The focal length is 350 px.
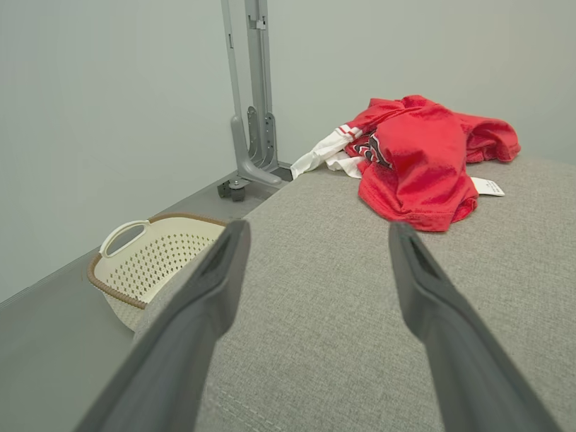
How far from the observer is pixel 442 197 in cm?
32.4

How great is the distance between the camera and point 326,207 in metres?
0.370

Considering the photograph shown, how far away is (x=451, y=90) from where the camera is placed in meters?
0.751

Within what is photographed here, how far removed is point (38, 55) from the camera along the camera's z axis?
0.589 meters

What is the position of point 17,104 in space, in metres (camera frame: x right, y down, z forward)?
(-0.455, -0.188, 0.587)

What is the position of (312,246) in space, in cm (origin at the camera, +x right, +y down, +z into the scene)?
(2.2, 2.8, 31.6)

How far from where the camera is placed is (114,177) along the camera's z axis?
0.761m

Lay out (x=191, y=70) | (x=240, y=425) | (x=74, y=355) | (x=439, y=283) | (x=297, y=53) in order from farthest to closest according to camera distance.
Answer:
(x=297, y=53), (x=191, y=70), (x=74, y=355), (x=240, y=425), (x=439, y=283)

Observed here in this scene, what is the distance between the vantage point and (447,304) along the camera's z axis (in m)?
0.073

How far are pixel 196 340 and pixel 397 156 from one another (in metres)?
0.314

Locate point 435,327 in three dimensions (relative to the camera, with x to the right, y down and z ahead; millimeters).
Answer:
(32, 24, 73)

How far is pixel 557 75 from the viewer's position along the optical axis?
0.624m

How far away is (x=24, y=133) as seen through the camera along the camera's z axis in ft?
1.989

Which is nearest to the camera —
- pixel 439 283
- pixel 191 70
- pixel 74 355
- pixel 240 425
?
pixel 439 283

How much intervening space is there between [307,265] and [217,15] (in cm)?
78.8

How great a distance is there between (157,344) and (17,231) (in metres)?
0.742

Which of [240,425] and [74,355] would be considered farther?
[74,355]

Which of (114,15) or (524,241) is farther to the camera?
(114,15)

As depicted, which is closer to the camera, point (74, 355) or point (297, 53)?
point (74, 355)

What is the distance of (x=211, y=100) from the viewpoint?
90.7 centimetres

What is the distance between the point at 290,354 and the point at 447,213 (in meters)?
0.187

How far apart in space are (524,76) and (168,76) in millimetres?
762

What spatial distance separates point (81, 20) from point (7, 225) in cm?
39.1
